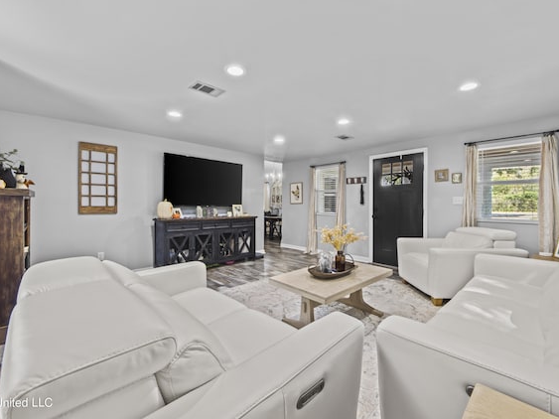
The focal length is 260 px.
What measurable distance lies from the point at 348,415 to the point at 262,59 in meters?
2.31

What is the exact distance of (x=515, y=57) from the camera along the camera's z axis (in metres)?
1.98

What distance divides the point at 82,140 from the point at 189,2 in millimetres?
3304

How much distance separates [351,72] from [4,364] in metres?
2.57

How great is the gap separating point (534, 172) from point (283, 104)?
349 cm

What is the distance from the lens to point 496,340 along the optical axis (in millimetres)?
1364

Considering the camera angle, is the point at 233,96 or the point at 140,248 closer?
the point at 233,96

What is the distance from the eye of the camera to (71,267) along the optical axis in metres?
1.33

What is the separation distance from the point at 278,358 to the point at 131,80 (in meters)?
2.71

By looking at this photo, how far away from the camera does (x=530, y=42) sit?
1795mm

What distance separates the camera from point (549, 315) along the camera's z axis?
1416 mm

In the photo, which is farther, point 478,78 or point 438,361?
point 478,78

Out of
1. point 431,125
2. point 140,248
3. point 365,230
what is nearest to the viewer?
point 431,125

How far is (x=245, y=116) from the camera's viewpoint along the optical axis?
11.1 feet

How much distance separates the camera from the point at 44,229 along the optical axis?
11.6 ft

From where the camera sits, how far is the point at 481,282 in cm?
221

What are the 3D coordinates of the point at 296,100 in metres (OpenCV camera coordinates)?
(0.19, -1.19, 2.85)

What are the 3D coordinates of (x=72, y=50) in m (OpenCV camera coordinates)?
(-1.54, -1.19, 1.97)

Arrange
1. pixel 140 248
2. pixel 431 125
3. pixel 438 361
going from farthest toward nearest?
pixel 140 248
pixel 431 125
pixel 438 361

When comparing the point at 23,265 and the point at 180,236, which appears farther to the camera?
the point at 180,236

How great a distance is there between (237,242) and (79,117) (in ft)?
10.1

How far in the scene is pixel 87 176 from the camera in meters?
3.88

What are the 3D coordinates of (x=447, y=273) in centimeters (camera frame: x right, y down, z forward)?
(187, 71, 286)
